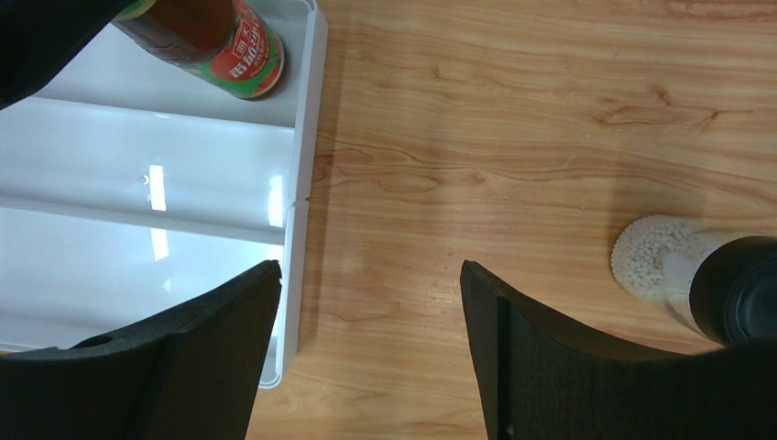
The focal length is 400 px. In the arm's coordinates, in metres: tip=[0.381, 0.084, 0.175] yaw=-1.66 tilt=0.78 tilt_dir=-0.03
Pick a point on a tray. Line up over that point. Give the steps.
Tray: at (247, 220)
Going straight down, the gripper lands at: (389, 226)
Offset right in the picture ≈ -0.111 m
Offset up in the picture ≈ 0.004 m
Picture right, in the arm's axes = (cos(yaw), sin(yaw)) = (cos(-1.66), sin(-1.66)) = (-0.089, -0.996)
Picture up, in the arm's axes = (-sin(yaw), cos(yaw)) = (0.996, -0.089)
Move = offset right × picture right + offset up × picture up = -0.111 × (-0.089, -0.996) + 0.004 × (0.996, -0.089) = (0.014, 0.110) m
Goal = tip + move = (0.381, 0.084) + (0.014, 0.110) = (0.395, 0.194) m
Distance to move = √(0.014² + 0.110²) = 0.111 m
Lined up to begin with (within 0.02 m)? 0.111 ≥ 0.02, so no
